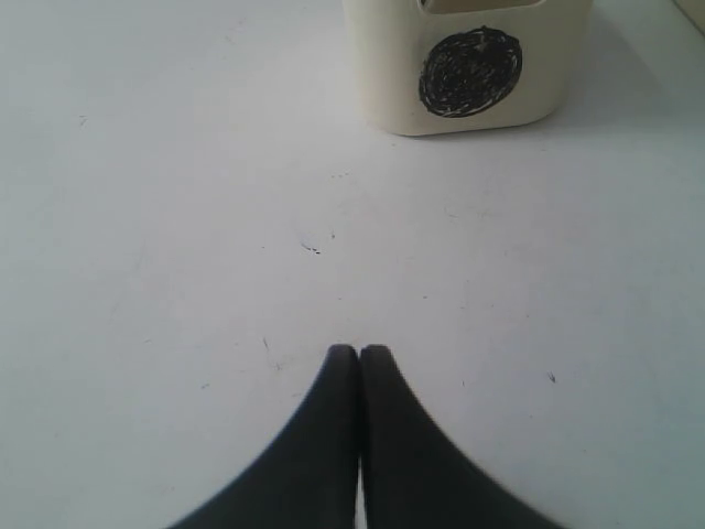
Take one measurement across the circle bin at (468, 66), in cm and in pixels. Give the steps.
Real size ≈ 14.5 cm
Opposite edges: (356, 67), (571, 67)
Size in pixels = 571 − 356 = 215 px
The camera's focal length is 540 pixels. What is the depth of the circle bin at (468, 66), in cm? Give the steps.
Depth = focal length × real size ÷ size in pixels = 540 × 14.5 ÷ 215 = 36.4 cm
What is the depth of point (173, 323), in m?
0.288
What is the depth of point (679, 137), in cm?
38.0
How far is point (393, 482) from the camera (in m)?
0.068
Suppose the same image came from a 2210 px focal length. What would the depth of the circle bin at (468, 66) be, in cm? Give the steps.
Depth = focal length × real size ÷ size in pixels = 2210 × 14.5 ÷ 215 = 149.0 cm
